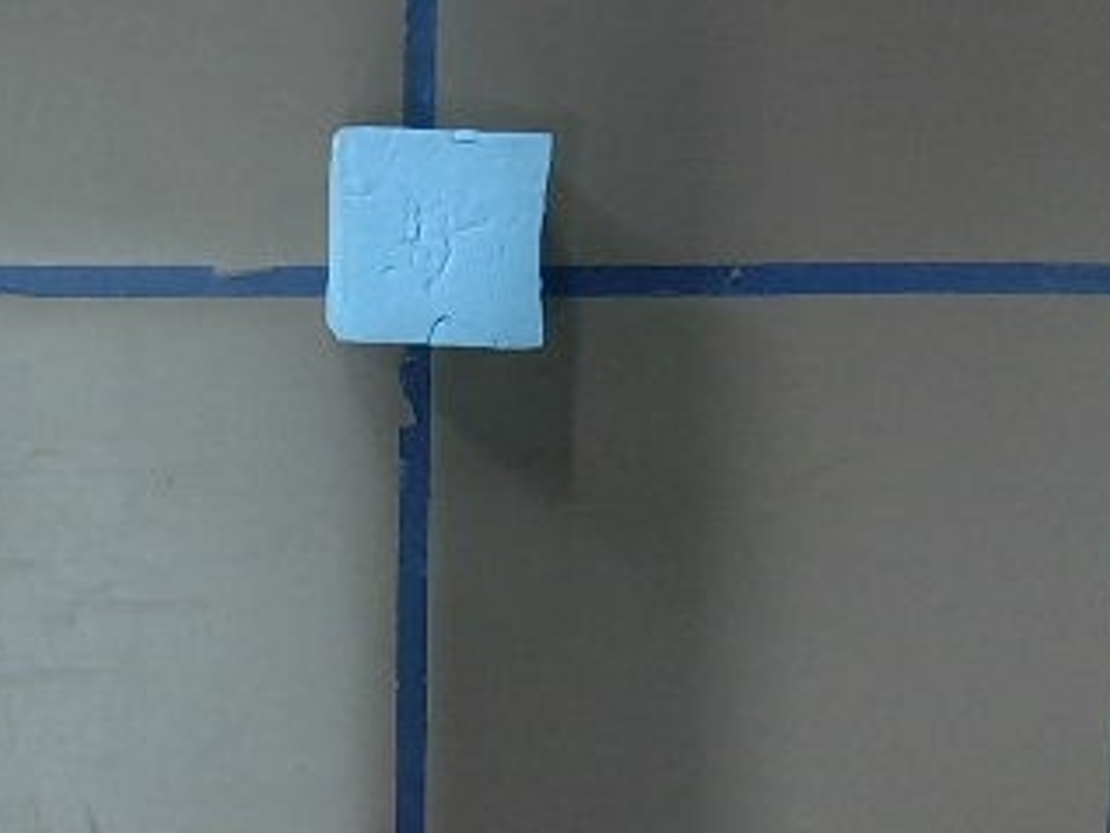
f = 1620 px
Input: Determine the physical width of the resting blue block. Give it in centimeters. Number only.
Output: 5.7
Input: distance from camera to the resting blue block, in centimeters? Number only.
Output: 45.0
